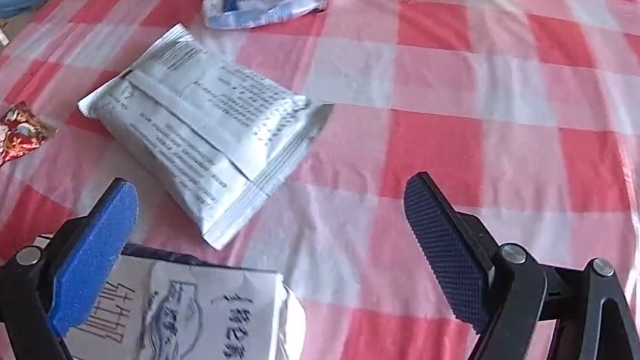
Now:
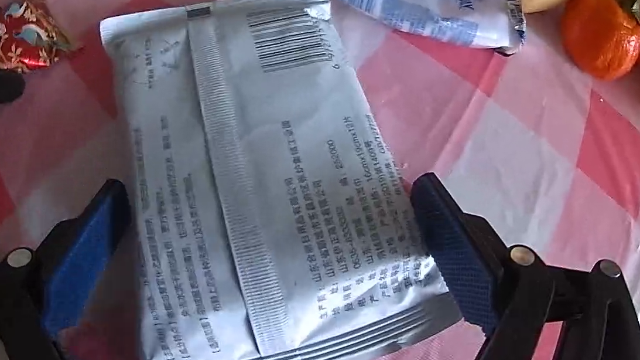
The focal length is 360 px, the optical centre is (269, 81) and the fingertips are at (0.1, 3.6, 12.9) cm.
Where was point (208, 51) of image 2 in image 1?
[143, 79]
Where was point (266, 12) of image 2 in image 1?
[160, 51]
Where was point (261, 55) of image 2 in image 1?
[168, 67]
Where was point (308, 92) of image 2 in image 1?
[198, 67]
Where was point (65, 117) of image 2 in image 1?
[84, 153]
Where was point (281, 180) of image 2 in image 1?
[206, 101]
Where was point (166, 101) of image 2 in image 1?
[137, 107]
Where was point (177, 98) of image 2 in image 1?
[141, 103]
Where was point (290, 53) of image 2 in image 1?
[181, 58]
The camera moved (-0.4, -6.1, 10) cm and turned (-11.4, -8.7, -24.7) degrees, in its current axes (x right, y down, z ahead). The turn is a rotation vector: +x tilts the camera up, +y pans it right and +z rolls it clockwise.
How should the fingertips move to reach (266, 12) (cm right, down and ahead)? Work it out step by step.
Same point in image 1: (160, 51)
Lens distortion: small
Without the rotation = (160, 51) rotated by (11.4, 8.7, 24.7) degrees = (250, -52)
Parallax in y = -52 − 12 = -64 px
Pixels from centre = -52 − 81 = -133 px
Depth = (focal length × move down − pixels from centre × move ahead) / parallax = (360 × (-6.1) − (-133) × 10) / (-64) = (-2196 − (-1330)) / (-64) = -866 / (-64) = 13.5 cm
Right of the camera = (x − centre x) × depth / focal length = (266 − 269) × 13.5 / 360 = -0.1 cm
Down from the camera = (y − centre y) × depth / focal length = (12 − 81) × 13.5 / 360 = -2.6 cm
Offset = (right, down, depth) − fingertips = (-0.1, -2.6, 13.5) − (0.1, 3.6, 12.9) = (-0.2, -6.2, 0.6) cm
Would closing now pinch that exact spot? no
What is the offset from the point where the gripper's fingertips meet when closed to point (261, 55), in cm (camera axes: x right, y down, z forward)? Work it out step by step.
Same point in image 1: (168, 67)
Lens distortion: small
Without the rotation = (168, 67) rotated by (11.4, 8.7, 24.7) degrees = (251, -33)
Parallax in y = -33 − 55 = -88 px
Pixels from centre = -33 − 81 = -114 px
Depth = (focal length × move down − pixels from centre × move ahead) / parallax = (360 × (-6.1) − (-114) × 10) / (-88) = (-2196 − (-1140)) / (-88) = -1056 / (-88) = 12.0 cm
Right of the camera = (x − centre x) × depth / focal length = (261 − 269) × 12.0 / 360 = -0.3 cm
Down from the camera = (y − centre y) × depth / focal length = (55 − 81) × 12.0 / 360 = -0.9 cm
Offset = (right, down, depth) − fingertips = (-0.3, -0.9, 12.0) − (0.1, 3.6, 12.9) = (-0.4, -4.5, -0.9) cm
Would closing now pinch that exact spot? no
